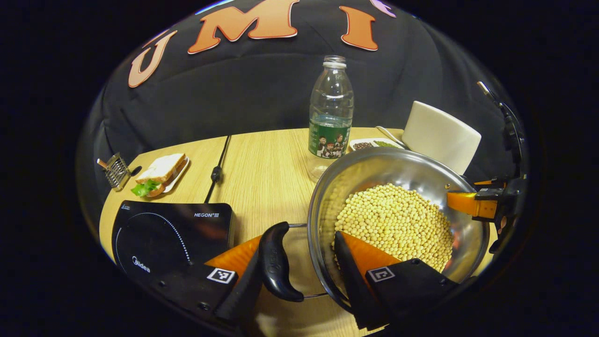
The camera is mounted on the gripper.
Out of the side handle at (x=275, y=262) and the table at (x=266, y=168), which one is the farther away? table
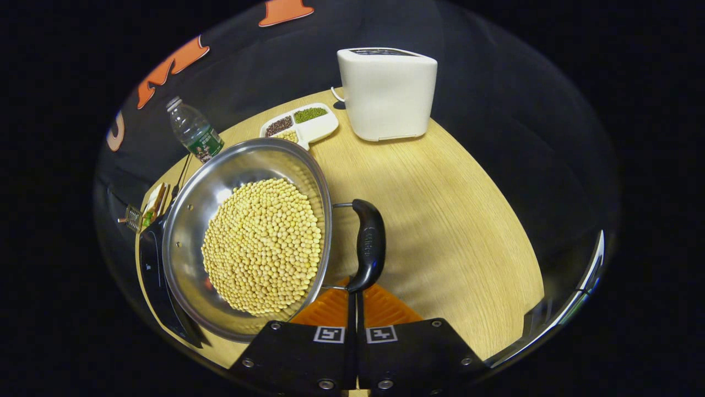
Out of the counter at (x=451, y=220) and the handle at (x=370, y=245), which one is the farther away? counter
